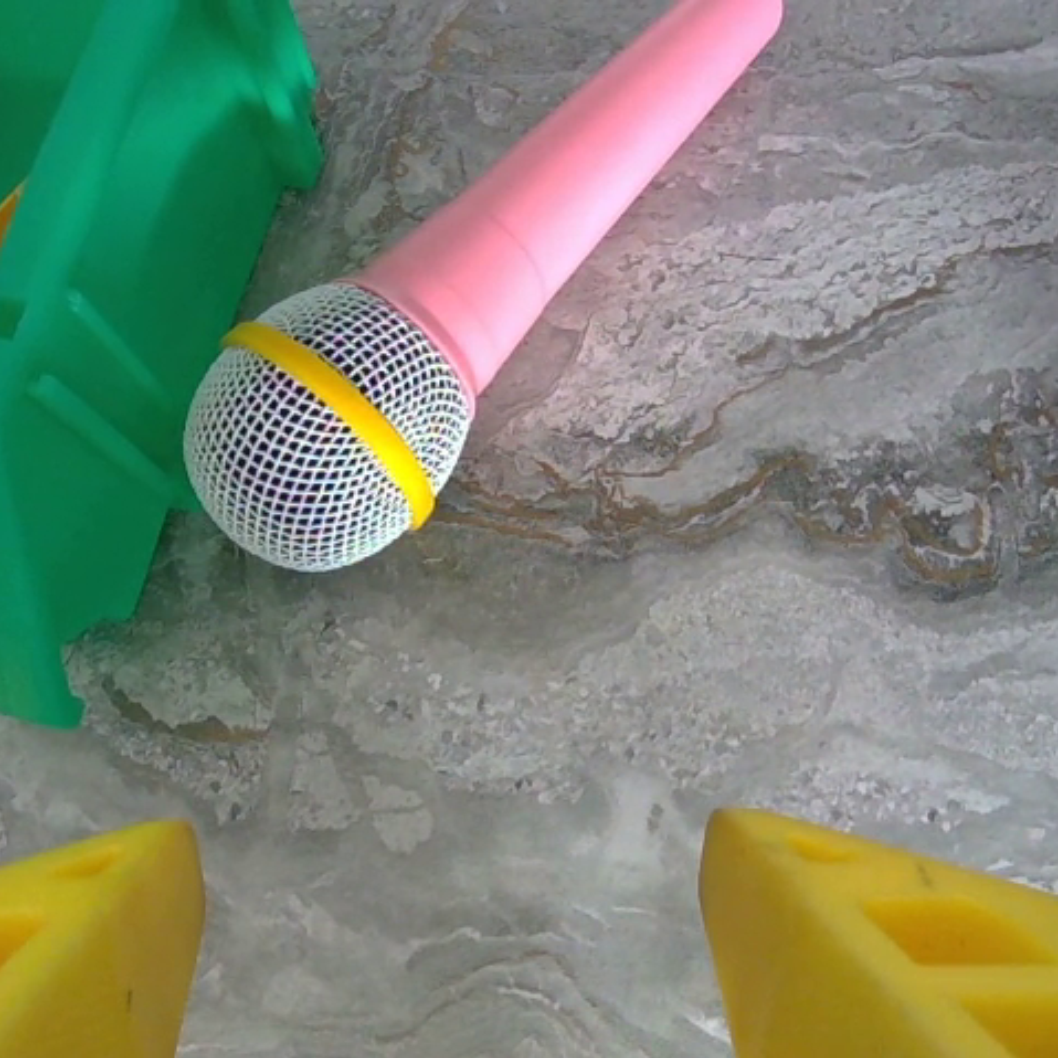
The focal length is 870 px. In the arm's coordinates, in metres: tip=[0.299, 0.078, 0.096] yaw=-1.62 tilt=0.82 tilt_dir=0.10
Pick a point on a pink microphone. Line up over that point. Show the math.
Pink microphone: at (462, 266)
Spot straight below the gripper: (515, 857)
Gap right in the picture ≈ -0.002 m
Gap up in the picture ≈ 0.108 m
Picture right, in the arm's axes = (cos(yaw), sin(yaw)) = (cos(-1.62), sin(-1.62)) = (-0.049, -0.999)
Picture up, in the arm's axes = (-sin(yaw), cos(yaw)) = (0.999, -0.049)
Move = gap right * picture right + gap up * picture up = -0.002 * (-0.049, -0.999) + 0.108 * (0.999, -0.049) = (0.108, -0.003) m
Target = tip + move = (0.299, 0.078) + (0.108, -0.003) = (0.407, 0.075) m
Length of the move = sqrt(0.108^2 + (-0.003)^2) = 0.108 m
Already lined up (within 0.02 m)? 0.108 >= 0.02, so no
